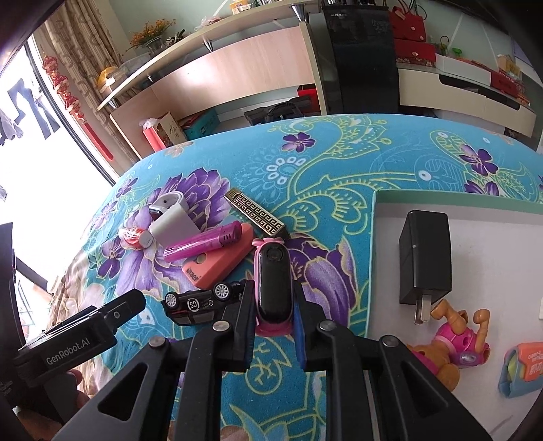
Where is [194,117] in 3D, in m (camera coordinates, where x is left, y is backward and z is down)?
(0.573, -1.324, -0.878)

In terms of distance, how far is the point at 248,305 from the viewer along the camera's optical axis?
0.09 metres

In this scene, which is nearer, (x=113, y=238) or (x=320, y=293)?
(x=320, y=293)

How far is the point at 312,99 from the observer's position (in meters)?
1.09

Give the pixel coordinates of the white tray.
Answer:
[492, 244]

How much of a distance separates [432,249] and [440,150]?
174 mm

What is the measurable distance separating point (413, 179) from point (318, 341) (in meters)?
0.18

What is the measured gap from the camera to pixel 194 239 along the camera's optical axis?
170mm

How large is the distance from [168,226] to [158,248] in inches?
2.19

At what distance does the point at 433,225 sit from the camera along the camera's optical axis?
100mm

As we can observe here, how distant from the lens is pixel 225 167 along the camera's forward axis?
26.8cm

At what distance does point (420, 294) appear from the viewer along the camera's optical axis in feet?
0.30

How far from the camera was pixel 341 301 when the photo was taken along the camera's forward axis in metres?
0.14

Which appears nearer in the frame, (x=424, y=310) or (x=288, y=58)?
(x=424, y=310)

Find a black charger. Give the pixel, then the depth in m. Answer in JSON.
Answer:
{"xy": [426, 254], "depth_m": 0.094}

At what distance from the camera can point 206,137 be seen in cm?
36.4

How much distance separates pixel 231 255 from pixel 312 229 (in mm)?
72

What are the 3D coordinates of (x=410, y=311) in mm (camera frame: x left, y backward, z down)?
(-95, -110, 53)

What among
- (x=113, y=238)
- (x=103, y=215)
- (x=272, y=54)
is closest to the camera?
(x=113, y=238)
